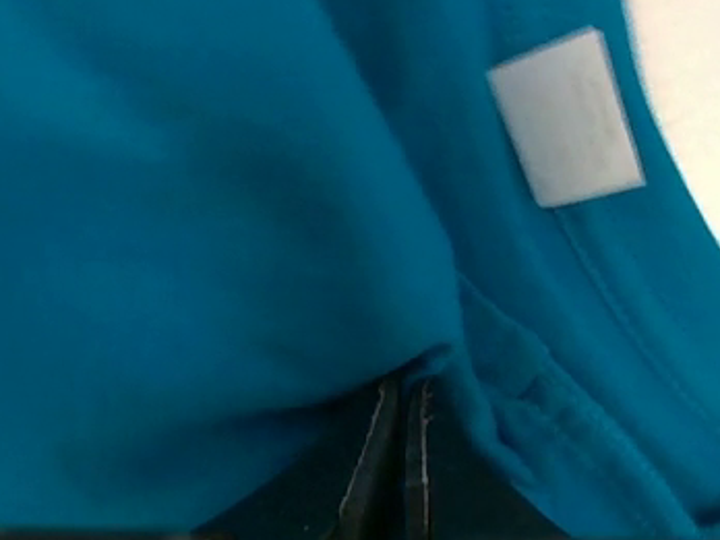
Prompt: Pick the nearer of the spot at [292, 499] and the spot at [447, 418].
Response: The spot at [292, 499]

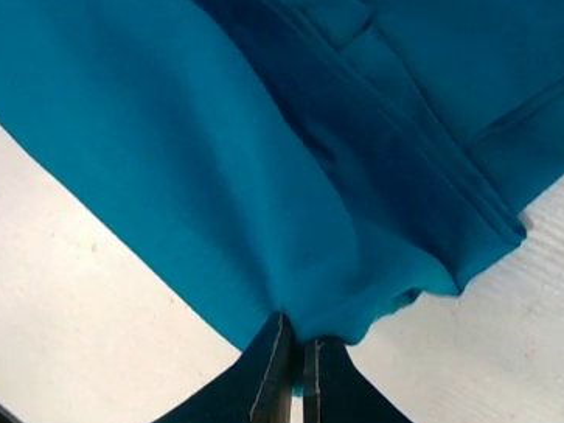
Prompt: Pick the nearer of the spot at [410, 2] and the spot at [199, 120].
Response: The spot at [199, 120]

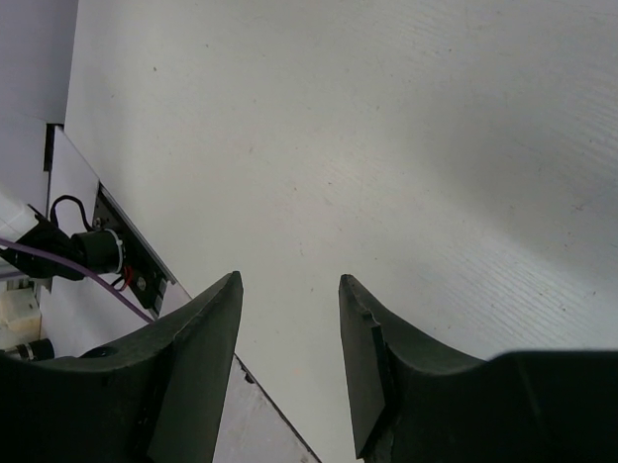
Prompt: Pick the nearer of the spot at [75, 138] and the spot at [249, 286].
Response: The spot at [249, 286]

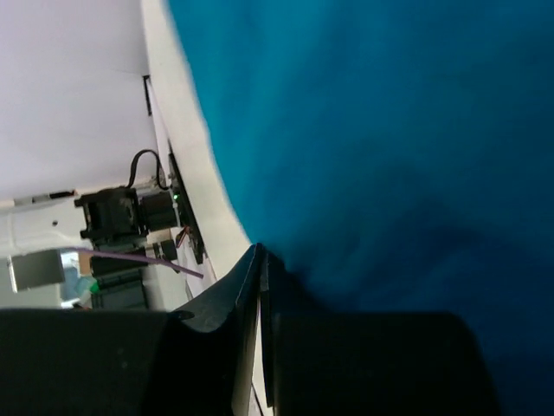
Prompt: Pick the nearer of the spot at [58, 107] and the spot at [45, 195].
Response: The spot at [58, 107]

